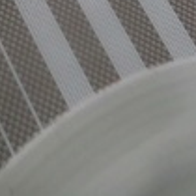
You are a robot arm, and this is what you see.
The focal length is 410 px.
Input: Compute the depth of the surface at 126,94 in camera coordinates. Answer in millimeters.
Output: Approximately 111 millimeters
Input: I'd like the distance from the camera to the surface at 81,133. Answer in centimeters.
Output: Approximately 10.8 centimeters
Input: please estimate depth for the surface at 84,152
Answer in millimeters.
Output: Approximately 110 millimeters
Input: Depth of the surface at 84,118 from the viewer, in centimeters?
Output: Approximately 10.7 centimeters
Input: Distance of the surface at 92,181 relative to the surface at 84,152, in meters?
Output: Approximately 0.009 meters
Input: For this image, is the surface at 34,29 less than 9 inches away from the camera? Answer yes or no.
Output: Yes
